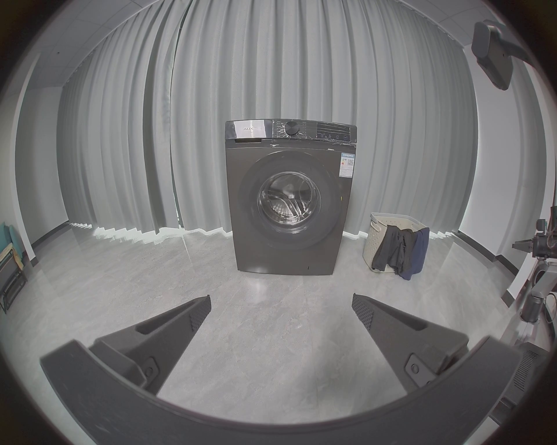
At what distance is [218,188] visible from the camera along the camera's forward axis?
1187mm

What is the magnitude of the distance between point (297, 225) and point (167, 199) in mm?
1255

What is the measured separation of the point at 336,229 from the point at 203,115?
127.8cm

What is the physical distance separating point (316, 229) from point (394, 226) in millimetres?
479

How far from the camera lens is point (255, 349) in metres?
0.489

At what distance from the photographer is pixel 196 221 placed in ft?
4.445

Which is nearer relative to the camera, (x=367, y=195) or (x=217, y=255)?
(x=217, y=255)

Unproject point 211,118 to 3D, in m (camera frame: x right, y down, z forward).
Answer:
(-0.525, -0.818, 0.977)

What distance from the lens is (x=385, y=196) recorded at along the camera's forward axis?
124.0 cm

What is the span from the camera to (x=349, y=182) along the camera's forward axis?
2.131 feet

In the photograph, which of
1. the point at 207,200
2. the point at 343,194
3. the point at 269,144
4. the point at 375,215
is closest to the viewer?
the point at 269,144

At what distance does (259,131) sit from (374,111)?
1035mm

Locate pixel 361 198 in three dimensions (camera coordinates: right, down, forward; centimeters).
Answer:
(71.9, -20.9, 120.6)

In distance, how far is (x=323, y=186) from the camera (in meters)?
0.644

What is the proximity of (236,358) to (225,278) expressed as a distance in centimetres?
47.7

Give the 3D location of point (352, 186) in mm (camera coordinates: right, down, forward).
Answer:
(648, -314, 1213)

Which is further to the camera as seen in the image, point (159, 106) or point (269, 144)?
point (159, 106)

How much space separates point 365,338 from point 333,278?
406 mm

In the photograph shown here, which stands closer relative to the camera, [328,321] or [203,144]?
[328,321]

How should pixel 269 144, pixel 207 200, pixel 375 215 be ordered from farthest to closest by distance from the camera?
pixel 207 200
pixel 375 215
pixel 269 144

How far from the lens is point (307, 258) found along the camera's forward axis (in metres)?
0.826

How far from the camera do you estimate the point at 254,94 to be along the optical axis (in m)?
0.932

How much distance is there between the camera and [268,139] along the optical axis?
1.938 ft
